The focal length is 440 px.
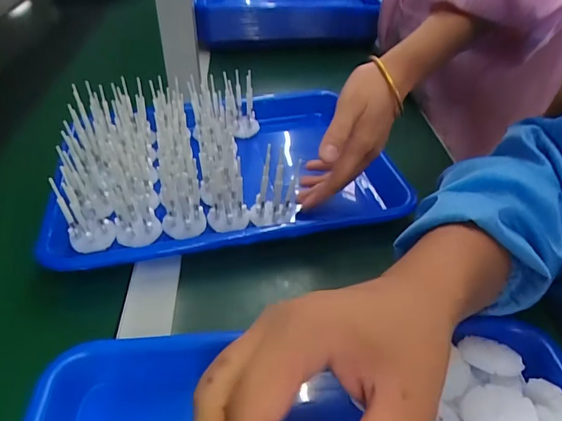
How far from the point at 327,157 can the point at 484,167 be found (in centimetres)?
12.0

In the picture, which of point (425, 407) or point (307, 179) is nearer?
point (425, 407)

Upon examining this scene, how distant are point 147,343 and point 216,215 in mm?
139

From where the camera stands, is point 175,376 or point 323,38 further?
point 323,38

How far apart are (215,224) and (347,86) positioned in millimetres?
167

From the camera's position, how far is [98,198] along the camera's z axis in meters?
0.402

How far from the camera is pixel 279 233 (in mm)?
379

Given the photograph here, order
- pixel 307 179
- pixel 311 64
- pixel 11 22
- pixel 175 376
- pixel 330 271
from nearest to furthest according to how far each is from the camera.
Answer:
1. pixel 175 376
2. pixel 330 271
3. pixel 307 179
4. pixel 311 64
5. pixel 11 22

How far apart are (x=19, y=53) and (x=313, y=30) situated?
1.127 m

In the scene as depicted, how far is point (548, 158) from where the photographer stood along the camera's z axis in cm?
33.0

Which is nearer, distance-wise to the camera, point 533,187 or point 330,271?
point 533,187

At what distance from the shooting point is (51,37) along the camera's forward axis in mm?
1420

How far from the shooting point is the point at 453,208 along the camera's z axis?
0.295 meters

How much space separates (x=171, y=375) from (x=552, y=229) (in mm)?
270

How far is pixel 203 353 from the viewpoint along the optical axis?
0.286 metres

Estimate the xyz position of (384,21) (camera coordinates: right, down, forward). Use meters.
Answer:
(0.162, -0.294, 0.680)

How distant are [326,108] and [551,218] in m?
0.329

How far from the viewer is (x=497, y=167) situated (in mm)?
329

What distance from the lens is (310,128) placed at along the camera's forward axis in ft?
1.898

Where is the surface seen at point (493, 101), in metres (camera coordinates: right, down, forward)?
(0.267, -0.136, 0.547)

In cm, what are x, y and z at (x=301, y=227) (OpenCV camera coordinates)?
(1.8, 1.5, 37.9)

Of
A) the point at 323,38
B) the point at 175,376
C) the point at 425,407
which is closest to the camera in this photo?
the point at 425,407

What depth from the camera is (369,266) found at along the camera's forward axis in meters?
0.388
